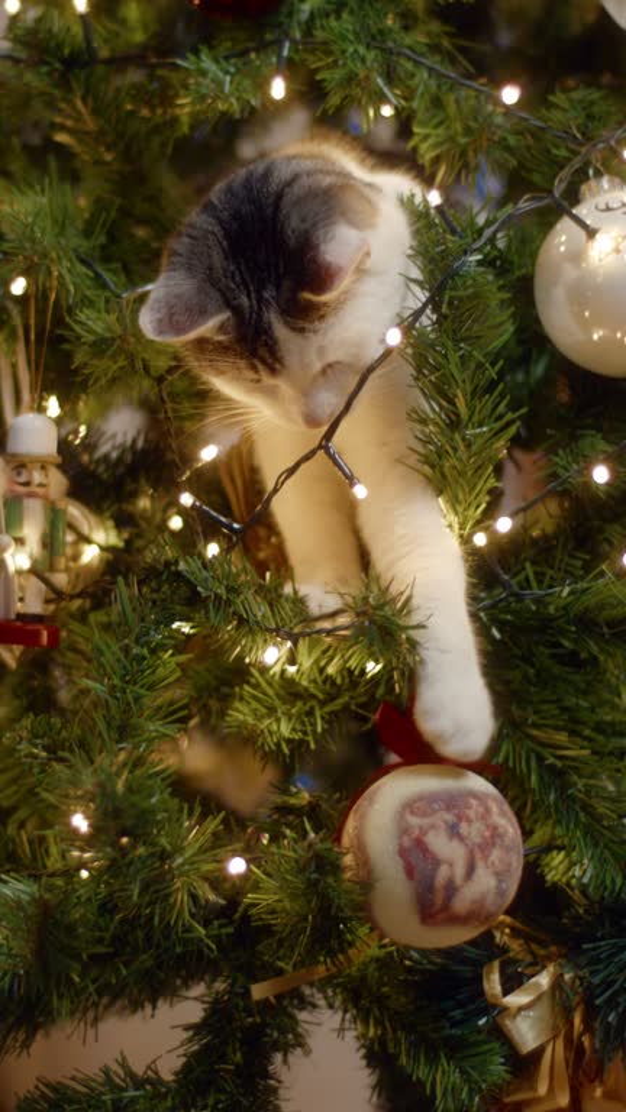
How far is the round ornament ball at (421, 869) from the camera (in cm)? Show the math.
Edge pixels: (432, 765), (432, 949)
True size ≈ 8.7 cm
Apparent size = 949 − 765 = 184 px
Focal length ≈ 1110 px
Depth = focal length × true size / apparent size = 1110 × 8.7 / 184 = 52.5 cm
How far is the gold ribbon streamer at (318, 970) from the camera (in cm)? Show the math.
Edge pixels: (252, 999), (381, 941)
True size ≈ 7.4 cm
Apparent size = √((381 − 252)² + (999 − 941)²) = 141 px
Depth = focal length × true size / apparent size = 1110 × 7.4 / 141 = 58.3 cm
